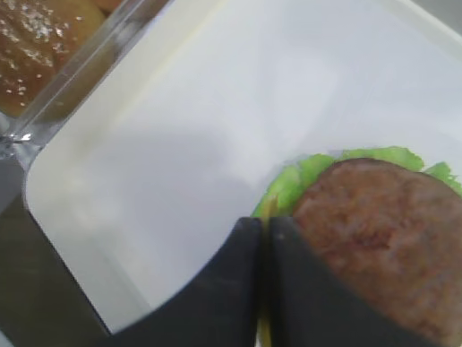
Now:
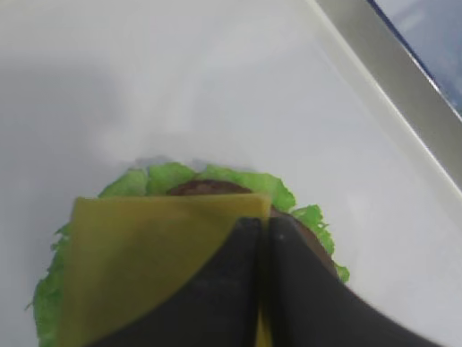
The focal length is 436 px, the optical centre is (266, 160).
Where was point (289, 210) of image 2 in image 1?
[421, 170]
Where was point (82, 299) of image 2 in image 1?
hidden
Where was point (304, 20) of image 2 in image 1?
[394, 11]
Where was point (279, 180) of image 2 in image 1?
[405, 149]
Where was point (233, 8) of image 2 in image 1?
[330, 21]
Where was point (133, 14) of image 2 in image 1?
[254, 51]
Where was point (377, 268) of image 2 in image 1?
out of view
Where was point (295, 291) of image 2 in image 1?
on the gripper
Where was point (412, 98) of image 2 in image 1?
out of view
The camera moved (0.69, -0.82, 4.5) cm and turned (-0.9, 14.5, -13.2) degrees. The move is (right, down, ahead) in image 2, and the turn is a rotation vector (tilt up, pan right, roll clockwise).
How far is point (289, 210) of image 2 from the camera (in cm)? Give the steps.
Match in image 1: (421, 170)
Lens distortion: small
With the camera's turn undone = (421, 170) rotated by (0.9, -14.5, 13.2) degrees = (300, 184)
Parallax in y = 184 - 210 = -26 px
Pixels from centre = 184 - 160 = 24 px
Depth = (focal length × move down - pixels from centre × move ahead) / parallax = (436 × (-0.82) - 24 × 4.5) / (-26) = (-357.52 - 108) / (-26) = -465.52 / (-26) = 17.9 cm
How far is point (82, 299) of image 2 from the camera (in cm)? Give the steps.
Match in image 1: hidden, so can't triangulate
Depth by eye ≈ 12.7 cm
